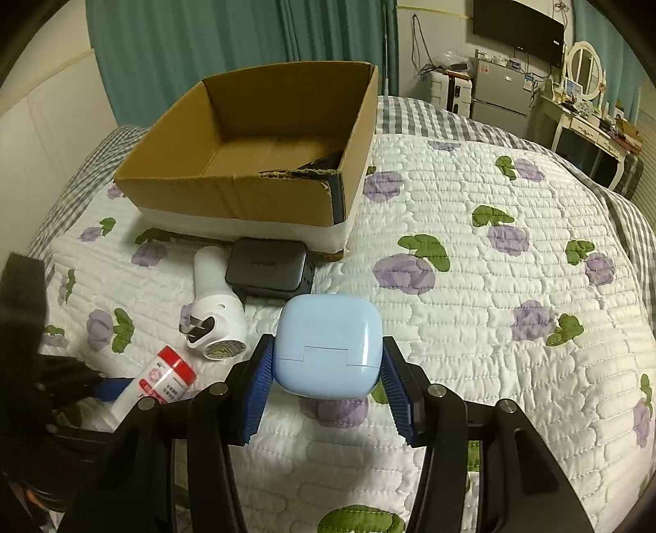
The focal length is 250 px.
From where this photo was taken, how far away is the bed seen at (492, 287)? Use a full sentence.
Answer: The range from the camera to the bed seen at (492, 287) is 17.3 cm.
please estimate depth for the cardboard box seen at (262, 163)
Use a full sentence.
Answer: Along the camera's viewing axis, the cardboard box seen at (262, 163) is 27.8 cm out.
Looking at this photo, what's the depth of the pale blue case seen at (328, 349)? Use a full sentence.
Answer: The image puts the pale blue case seen at (328, 349) at a depth of 10.4 cm.
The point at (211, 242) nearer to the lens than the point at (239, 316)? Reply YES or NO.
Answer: NO
